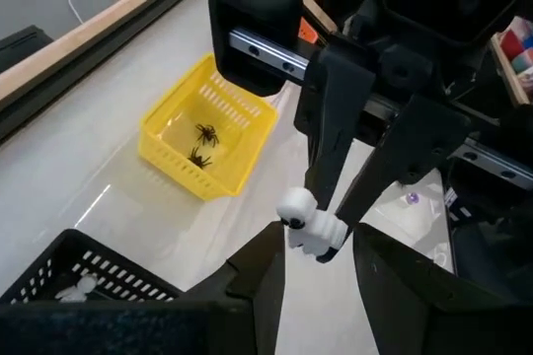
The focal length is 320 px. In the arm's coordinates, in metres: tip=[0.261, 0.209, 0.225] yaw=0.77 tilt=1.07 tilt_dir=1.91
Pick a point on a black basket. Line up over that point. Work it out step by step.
Black basket: at (75, 256)
Going straight down, the gripper lands at: (313, 240)
Gap right in the image: about -0.061 m
Gap up in the image: about 0.034 m, ignoring height (the point only appears below the landing spot because of the viewpoint)
Image right, in the arm's axes = (cos(yaw), sin(yaw)) = (cos(0.77), sin(0.77)) = (0.718, 0.696)
Image up, in the arm's axes = (-sin(yaw), cos(yaw)) = (-0.696, 0.718)
Move = gap right * image right + gap up * image up = -0.061 * (0.718, 0.696) + 0.034 * (-0.696, 0.718) = (-0.067, -0.018) m
New position = tip + move = (0.261, 0.209) + (-0.067, -0.018) = (0.194, 0.191) m
Distance to move = sqrt((-0.067)^2 + (-0.018)^2) = 0.069 m
Lined up to begin with (within 0.02 m)? 0.069 >= 0.02, so no
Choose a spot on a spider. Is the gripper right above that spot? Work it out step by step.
Spider: at (208, 134)
Going straight down, the gripper lands at: (313, 240)
Gap right in the image: about 0.028 m, ignoring height (the point only appears left of the landing spot because of the viewpoint)
Gap up in the image: about 0.216 m
Image right, in the arm's axes = (cos(yaw), sin(yaw)) = (cos(0.77), sin(0.77)) = (0.718, 0.696)
Image up, in the arm's axes = (-sin(yaw), cos(yaw)) = (-0.696, 0.718)
Move = gap right * image right + gap up * image up = 0.028 * (0.718, 0.696) + 0.216 * (-0.696, 0.718) = (-0.130, 0.175) m
New position = tip + move = (0.261, 0.209) + (-0.130, 0.175) = (0.131, 0.384) m
Distance to move = sqrt((-0.130)^2 + 0.175^2) = 0.218 m
Lined up (within 0.02 m)? 0.218 >= 0.02, so no
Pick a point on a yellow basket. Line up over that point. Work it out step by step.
Yellow basket: at (204, 102)
Going straight down, the gripper lands at: (313, 240)
Gap right in the image: about 0.014 m, ignoring height (the point only appears left of the landing spot because of the viewpoint)
Gap up in the image: about 0.262 m
Image right, in the arm's axes = (cos(yaw), sin(yaw)) = (cos(0.77), sin(0.77)) = (0.718, 0.696)
Image up, in the arm's axes = (-sin(yaw), cos(yaw)) = (-0.696, 0.718)
Move = gap right * image right + gap up * image up = 0.014 * (0.718, 0.696) + 0.262 * (-0.696, 0.718) = (-0.172, 0.198) m
New position = tip + move = (0.261, 0.209) + (-0.172, 0.198) = (0.089, 0.407) m
Distance to move = sqrt((-0.172)^2 + 0.198^2) = 0.262 m
Lined up to begin with (within 0.02 m)? 0.262 >= 0.02, so no
